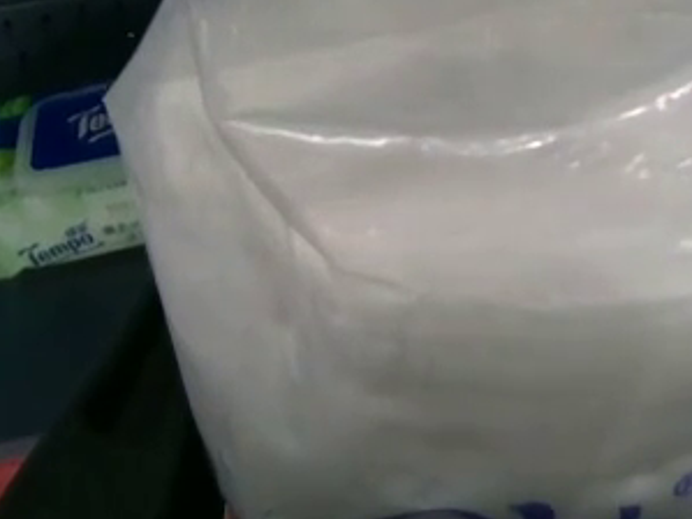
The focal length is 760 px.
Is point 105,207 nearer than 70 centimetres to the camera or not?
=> yes
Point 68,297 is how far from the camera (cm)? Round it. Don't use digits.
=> forty-two centimetres
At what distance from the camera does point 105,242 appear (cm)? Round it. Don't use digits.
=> forty-one centimetres
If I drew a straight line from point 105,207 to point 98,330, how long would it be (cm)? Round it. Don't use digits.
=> six centimetres
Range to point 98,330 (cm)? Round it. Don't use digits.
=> forty centimetres
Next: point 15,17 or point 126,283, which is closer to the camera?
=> point 126,283
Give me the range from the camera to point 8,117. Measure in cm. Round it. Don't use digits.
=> forty-five centimetres
